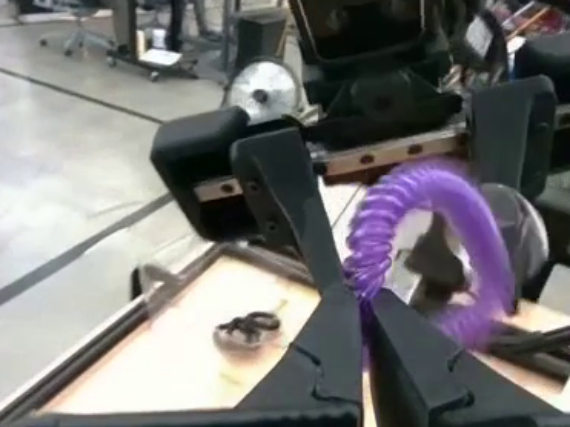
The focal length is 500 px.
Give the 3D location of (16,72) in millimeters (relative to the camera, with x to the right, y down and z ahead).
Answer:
(-2164, -1136, 4192)

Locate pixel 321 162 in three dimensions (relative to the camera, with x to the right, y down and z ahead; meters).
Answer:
(0.015, -0.021, 0.200)

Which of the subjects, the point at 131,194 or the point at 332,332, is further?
the point at 131,194

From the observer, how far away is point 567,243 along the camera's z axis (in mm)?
958

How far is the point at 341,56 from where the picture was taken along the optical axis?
0.621 feet

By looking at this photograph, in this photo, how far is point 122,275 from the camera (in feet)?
7.10

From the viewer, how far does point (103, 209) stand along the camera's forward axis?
2.61 meters

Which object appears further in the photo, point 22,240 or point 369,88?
point 22,240

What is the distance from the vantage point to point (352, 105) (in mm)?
199

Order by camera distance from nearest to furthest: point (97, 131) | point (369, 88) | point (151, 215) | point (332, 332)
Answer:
point (332, 332) → point (369, 88) → point (151, 215) → point (97, 131)

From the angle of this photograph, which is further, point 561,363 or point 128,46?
point 128,46

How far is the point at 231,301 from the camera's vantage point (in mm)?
791

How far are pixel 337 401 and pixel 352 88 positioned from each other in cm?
15.8

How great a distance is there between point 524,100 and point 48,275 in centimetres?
224.1

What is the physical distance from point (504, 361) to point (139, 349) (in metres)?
0.54

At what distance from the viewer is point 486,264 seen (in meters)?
0.12

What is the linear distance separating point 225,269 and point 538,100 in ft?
2.39

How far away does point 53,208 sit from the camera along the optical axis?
256.9 centimetres

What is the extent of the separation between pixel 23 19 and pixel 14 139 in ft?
9.64

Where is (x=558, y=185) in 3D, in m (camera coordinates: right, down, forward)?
(0.580, -0.060, 1.011)

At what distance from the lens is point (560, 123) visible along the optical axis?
0.18m

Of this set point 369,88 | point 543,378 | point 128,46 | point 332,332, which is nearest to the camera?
point 332,332

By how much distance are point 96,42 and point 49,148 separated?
7.690 feet
